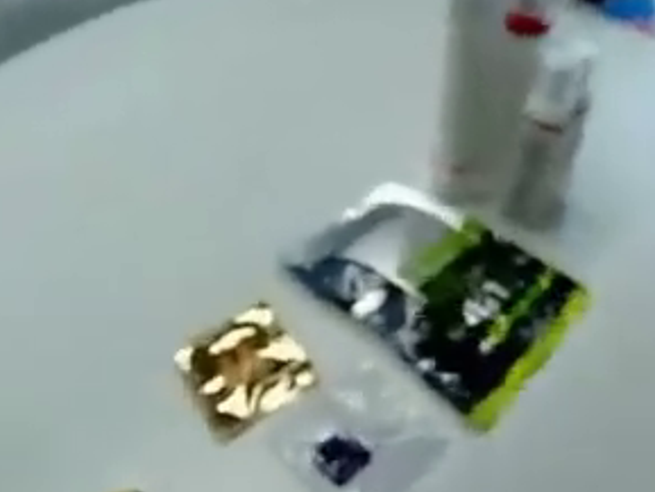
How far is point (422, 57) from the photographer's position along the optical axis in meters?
0.539

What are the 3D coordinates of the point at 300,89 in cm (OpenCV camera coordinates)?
(-3.2, -16.2, 48.3)

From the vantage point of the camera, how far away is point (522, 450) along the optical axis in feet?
0.653

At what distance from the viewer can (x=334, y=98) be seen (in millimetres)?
461

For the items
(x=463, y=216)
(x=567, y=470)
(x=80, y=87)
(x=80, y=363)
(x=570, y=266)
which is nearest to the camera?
(x=567, y=470)

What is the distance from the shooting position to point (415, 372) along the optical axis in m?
0.233

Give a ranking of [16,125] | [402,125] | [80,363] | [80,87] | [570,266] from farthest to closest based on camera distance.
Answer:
[80,87], [16,125], [402,125], [570,266], [80,363]

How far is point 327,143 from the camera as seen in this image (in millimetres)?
399

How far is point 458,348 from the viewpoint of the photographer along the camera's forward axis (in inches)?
9.50

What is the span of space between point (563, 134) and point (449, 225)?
0.096 m

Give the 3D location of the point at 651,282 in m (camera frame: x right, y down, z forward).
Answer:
(0.214, 0.020, 0.267)

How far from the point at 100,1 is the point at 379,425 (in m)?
1.153

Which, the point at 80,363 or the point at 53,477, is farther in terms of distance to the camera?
the point at 80,363

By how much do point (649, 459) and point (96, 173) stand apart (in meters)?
0.465

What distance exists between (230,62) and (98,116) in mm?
172

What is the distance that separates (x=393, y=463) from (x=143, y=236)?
9.15 inches

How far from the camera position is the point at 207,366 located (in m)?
0.249

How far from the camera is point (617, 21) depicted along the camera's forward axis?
73.6 cm

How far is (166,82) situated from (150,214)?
260mm

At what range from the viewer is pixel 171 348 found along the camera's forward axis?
0.851ft

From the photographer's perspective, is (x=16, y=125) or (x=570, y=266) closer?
(x=570, y=266)

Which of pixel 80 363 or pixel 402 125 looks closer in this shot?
pixel 80 363

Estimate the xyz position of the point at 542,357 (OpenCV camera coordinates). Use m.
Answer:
(0.114, 0.059, 0.234)
